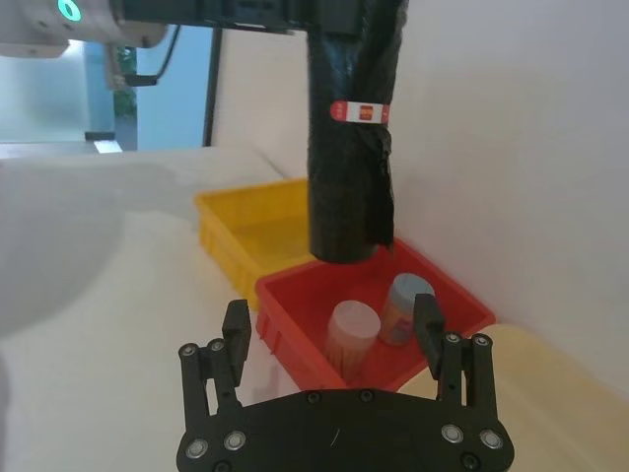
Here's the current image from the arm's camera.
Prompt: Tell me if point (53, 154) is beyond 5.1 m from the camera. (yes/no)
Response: No.

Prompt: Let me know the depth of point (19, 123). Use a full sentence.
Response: The distance from the camera to point (19, 123) is 2.137 m.

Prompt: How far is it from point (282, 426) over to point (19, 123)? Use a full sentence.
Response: Point (282, 426) and point (19, 123) sit about 2.691 m from each other.

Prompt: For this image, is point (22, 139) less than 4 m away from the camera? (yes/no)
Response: Yes.

